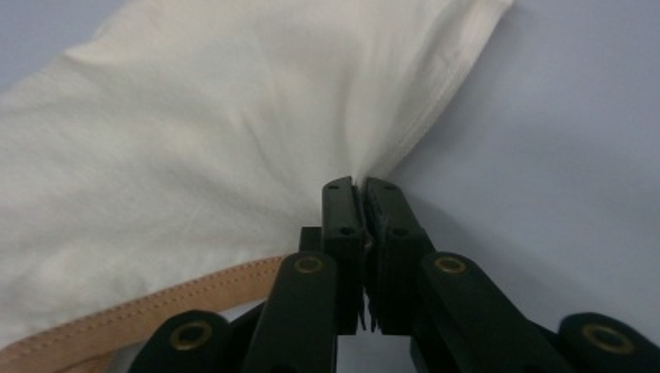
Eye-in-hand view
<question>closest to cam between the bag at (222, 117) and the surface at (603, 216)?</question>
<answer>surface at (603, 216)</answer>
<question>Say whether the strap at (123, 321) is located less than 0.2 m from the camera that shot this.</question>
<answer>Yes.</answer>
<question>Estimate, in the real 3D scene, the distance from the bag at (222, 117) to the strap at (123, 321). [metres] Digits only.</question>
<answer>0.074</answer>
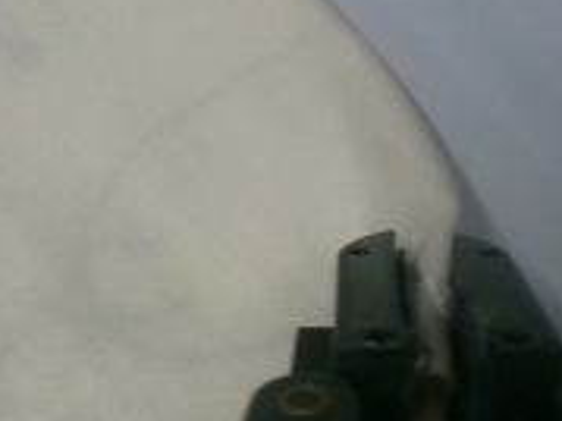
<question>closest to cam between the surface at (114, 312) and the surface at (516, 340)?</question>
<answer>surface at (516, 340)</answer>
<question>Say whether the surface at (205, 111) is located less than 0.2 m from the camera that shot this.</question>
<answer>Yes.</answer>
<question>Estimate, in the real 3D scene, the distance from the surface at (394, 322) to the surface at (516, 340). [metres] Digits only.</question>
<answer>0.014</answer>
